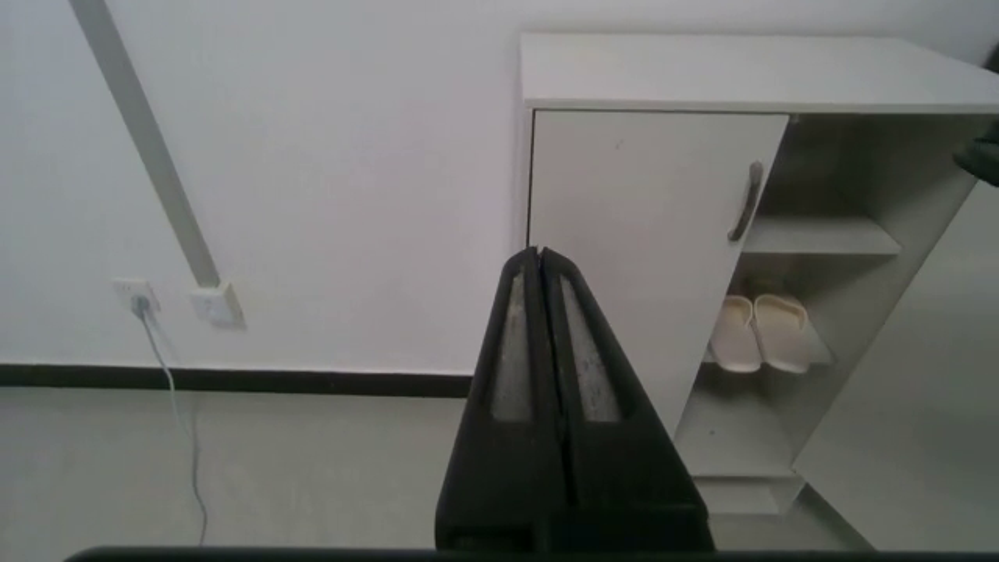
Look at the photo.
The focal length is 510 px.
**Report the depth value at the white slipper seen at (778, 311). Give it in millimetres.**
approx. 814 millimetres

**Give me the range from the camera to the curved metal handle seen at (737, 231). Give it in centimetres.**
approx. 53.4 centimetres

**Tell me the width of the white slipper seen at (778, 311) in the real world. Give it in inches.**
approx. 3.2 inches

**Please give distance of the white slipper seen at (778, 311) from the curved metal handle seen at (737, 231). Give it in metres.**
approx. 0.356 metres

